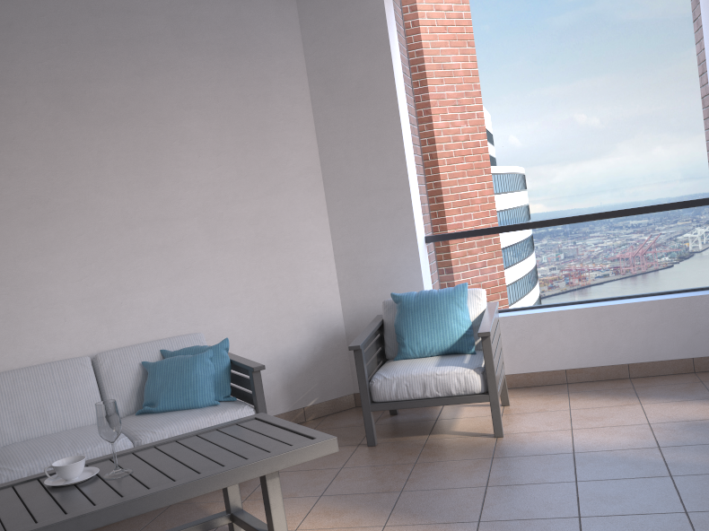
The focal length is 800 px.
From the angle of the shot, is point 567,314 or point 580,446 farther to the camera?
point 567,314

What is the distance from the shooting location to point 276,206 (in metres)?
5.25

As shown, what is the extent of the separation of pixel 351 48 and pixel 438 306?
72.5 inches

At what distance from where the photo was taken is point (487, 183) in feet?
27.0

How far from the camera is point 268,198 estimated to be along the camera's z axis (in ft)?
17.1

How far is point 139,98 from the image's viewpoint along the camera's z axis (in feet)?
15.8

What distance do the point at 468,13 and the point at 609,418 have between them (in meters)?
5.07

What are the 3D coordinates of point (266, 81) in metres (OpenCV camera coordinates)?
(-0.58, -1.20, 5.23)

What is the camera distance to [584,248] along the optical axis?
540 cm

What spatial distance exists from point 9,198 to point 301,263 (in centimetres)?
184

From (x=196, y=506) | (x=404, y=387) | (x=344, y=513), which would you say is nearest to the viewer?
(x=344, y=513)

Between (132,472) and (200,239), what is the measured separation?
2174 millimetres

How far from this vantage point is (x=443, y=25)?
7.98m

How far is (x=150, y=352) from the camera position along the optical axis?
4574 millimetres

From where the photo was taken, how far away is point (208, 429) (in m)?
3.51

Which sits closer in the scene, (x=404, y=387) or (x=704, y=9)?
(x=404, y=387)

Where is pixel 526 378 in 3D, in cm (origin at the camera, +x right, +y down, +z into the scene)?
(117, 77, 538)

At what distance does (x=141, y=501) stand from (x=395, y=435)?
87.7 inches

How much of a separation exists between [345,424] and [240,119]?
2074 mm

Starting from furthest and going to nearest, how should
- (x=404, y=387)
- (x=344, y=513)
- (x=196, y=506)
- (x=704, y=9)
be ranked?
(x=704, y=9)
(x=404, y=387)
(x=196, y=506)
(x=344, y=513)

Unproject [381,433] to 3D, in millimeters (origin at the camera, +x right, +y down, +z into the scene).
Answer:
(165, 1013, 4766)

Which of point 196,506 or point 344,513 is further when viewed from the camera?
point 196,506

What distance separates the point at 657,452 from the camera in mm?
3751
